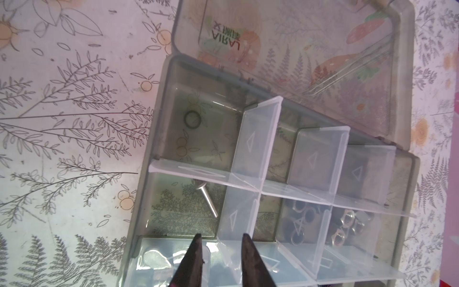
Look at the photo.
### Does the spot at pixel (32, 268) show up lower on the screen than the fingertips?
Yes.

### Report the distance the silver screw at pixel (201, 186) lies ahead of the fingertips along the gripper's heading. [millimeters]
About 55 millimeters along the axis.

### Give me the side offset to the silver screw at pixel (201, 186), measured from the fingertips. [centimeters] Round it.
2 centimeters to the left to line up with the silver screw at pixel (201, 186).

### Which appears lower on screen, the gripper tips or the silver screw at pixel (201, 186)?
In the 2D image, the gripper tips appear lower than the silver screw at pixel (201, 186).

